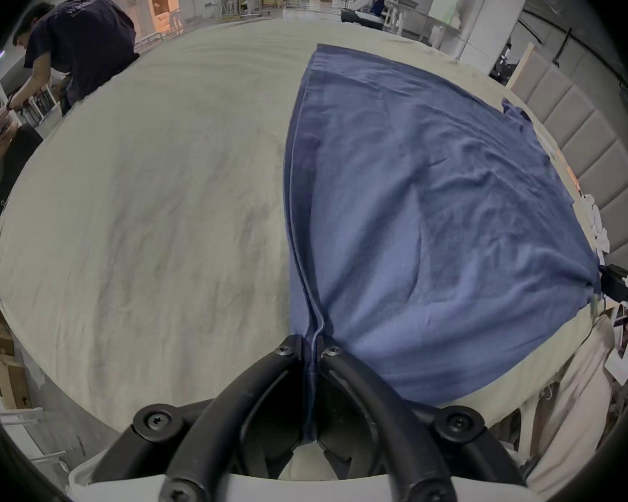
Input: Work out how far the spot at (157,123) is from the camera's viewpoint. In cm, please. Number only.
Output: 16.1
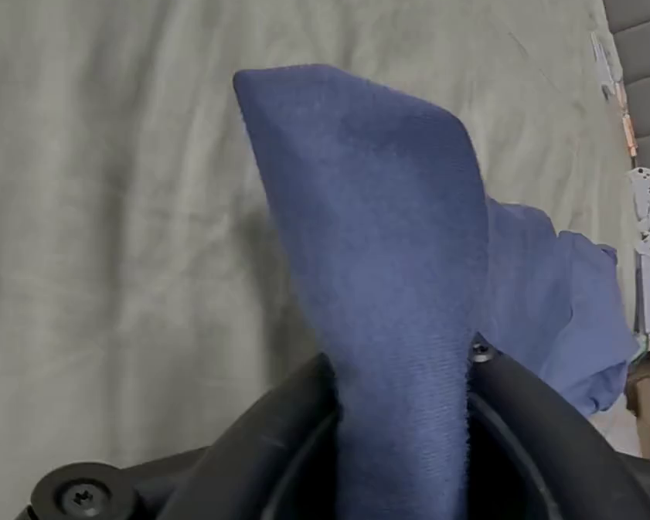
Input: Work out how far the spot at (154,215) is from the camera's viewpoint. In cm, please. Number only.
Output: 11.4
